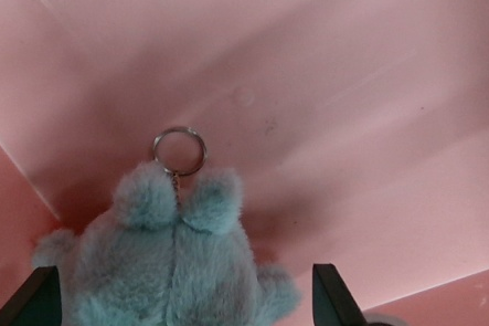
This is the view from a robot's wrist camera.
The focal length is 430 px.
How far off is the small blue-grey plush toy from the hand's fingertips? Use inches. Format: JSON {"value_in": 0.6}
